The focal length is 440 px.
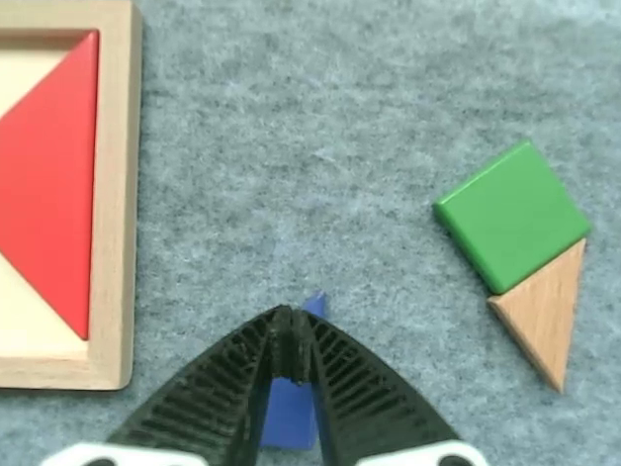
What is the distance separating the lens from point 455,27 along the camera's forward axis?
14.5 cm

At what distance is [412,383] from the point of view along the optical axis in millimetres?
142

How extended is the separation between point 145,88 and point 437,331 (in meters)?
0.12

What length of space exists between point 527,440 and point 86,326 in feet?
0.46

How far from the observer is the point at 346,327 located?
0.14 m

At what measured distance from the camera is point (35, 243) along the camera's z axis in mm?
137

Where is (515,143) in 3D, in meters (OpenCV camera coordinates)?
(0.067, -0.029, 0.144)

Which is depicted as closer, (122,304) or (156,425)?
(156,425)

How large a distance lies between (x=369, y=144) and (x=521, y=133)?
0.162 ft

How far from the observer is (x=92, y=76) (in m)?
0.14

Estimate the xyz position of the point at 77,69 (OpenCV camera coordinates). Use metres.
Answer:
(-0.071, -0.049, 0.138)

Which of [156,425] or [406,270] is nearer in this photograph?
[156,425]

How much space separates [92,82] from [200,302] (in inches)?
2.95

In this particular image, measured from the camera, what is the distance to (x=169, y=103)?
0.15 meters

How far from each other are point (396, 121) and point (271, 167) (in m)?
0.04

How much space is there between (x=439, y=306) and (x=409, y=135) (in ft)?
0.18

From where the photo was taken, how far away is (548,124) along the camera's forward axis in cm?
14.3

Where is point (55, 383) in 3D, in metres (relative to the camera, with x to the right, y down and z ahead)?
(-0.076, 0.045, 0.136)

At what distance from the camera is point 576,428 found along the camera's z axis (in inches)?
5.50

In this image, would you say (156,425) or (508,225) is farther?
(508,225)

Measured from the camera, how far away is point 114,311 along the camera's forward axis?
13.6 centimetres
